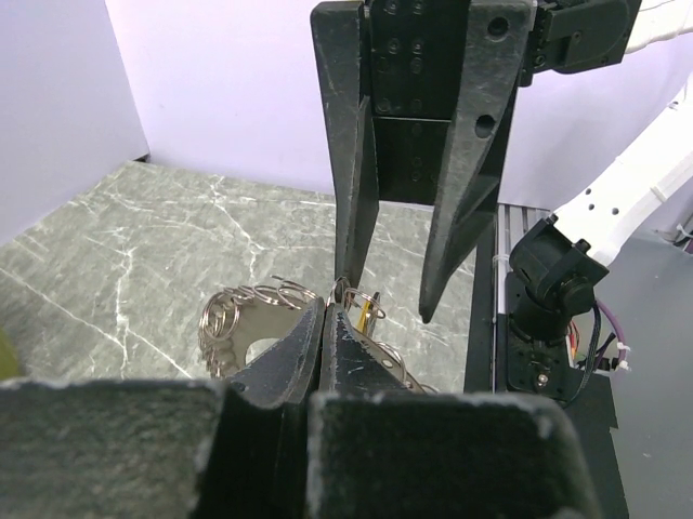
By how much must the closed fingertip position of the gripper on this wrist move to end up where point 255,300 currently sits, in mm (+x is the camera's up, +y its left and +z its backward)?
(2, 32, -30)

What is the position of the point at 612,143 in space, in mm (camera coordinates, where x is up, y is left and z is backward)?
(182, -409, -641)

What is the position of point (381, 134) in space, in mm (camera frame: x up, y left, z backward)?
(60, -17, -199)

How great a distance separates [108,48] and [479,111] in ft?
2.676

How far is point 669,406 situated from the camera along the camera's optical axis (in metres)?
0.455

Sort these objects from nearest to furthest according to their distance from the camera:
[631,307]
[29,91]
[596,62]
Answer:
[596,62] → [631,307] → [29,91]

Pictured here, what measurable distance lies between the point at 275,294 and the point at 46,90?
71.6 cm

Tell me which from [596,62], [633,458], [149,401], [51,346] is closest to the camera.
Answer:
[149,401]

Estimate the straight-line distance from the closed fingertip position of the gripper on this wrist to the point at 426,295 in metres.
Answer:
0.041

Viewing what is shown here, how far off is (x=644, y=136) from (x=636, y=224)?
0.268 ft

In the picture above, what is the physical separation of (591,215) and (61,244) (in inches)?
28.49

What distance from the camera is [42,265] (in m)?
0.615

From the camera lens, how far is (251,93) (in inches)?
29.46

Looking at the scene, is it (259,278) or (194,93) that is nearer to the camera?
(259,278)

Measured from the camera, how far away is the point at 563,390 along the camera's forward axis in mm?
459

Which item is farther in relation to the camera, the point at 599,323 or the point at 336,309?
the point at 599,323

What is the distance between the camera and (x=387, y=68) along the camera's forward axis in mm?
177

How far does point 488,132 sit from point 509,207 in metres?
0.640

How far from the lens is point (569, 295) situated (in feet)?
1.391

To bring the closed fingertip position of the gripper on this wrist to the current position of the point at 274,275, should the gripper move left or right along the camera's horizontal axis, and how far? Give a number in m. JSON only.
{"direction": "left", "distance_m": 0.095}

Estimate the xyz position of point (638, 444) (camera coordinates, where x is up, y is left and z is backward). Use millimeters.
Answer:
(-184, -295, -422)

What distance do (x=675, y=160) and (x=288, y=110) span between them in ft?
1.884

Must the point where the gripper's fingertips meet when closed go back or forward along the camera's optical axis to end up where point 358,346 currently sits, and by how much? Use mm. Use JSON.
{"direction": "back", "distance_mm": 47}

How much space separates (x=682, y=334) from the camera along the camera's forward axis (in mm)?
532

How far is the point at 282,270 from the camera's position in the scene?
0.617 meters

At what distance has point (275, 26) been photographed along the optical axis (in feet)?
2.178

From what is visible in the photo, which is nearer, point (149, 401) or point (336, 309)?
point (149, 401)
